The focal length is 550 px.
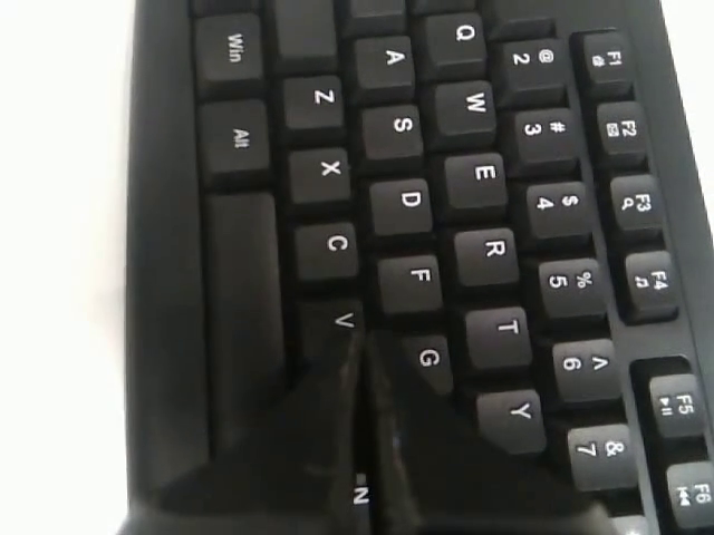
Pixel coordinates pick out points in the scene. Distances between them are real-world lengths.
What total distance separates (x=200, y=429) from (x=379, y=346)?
49mm

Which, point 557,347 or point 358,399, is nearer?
point 358,399

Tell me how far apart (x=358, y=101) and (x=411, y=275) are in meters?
0.046

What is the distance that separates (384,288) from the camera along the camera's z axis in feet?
0.419

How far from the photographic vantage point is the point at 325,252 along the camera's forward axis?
129mm

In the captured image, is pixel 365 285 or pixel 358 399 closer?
pixel 358 399

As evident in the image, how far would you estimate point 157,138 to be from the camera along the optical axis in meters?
0.138

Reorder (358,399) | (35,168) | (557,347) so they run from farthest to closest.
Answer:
(35,168), (557,347), (358,399)

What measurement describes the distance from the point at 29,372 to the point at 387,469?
0.112m

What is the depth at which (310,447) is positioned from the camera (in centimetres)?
7.0

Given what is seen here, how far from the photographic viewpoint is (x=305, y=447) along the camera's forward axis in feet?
0.229

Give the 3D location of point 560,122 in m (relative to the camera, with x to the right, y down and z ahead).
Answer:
(0.050, -0.031, 0.137)

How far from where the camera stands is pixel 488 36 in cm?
14.2

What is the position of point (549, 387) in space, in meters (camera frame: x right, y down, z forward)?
(0.044, 0.032, 0.125)

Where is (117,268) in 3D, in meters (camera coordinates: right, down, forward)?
(-0.062, 0.006, 0.143)

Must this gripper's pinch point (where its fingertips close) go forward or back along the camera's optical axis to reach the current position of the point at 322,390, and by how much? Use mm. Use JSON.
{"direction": "back", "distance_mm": 32}

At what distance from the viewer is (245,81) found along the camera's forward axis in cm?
13.7

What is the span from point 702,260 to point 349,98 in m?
0.094

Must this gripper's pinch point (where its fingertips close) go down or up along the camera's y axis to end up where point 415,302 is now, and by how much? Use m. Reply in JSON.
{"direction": "up", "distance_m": 0.020}

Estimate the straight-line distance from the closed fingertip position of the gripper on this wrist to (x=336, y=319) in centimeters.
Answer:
1.9

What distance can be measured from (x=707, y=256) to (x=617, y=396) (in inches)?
1.65

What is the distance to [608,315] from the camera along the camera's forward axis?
13.0 centimetres

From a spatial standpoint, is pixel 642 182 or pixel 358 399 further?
pixel 642 182

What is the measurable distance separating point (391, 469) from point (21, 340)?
4.54 inches

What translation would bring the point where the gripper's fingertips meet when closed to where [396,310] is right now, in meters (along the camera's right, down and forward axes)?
(0.008, -0.019, 0.007)

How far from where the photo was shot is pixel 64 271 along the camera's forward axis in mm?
142

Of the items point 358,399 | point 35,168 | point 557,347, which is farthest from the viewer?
point 35,168
